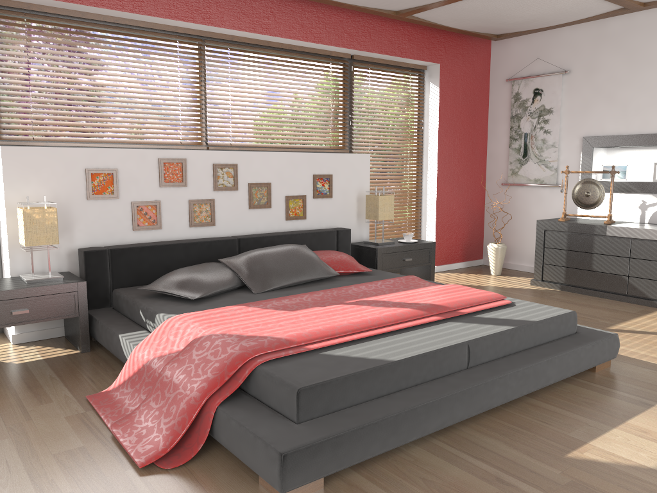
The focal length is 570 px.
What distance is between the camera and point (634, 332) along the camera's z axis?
3774 mm

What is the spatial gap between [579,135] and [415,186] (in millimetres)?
1618

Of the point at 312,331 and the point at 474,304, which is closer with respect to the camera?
the point at 312,331

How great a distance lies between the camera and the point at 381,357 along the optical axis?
232cm

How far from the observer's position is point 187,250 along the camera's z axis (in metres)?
3.93

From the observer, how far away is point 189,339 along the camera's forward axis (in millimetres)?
2599

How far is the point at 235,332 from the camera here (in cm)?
250

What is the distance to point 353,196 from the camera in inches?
198

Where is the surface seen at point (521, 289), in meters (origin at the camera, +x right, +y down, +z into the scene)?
(1.73, 0.39, 5.08)

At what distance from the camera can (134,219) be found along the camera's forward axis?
152 inches

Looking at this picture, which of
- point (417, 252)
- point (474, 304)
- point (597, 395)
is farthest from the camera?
point (417, 252)

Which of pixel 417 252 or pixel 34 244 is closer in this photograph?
pixel 34 244

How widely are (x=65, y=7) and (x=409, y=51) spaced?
9.90ft

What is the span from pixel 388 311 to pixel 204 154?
6.61 ft

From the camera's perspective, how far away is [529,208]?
5.89m

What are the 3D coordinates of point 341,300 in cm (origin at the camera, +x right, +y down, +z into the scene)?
(7, 30, 320)

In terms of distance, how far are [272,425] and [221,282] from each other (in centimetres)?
160

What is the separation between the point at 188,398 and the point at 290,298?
110 cm

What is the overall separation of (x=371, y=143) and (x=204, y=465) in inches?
155

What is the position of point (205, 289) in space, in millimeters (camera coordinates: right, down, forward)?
(-719, 250, 3328)

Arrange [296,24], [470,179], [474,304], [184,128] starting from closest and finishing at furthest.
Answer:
[474,304]
[184,128]
[296,24]
[470,179]

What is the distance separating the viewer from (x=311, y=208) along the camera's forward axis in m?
4.76

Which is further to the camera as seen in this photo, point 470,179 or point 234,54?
point 470,179
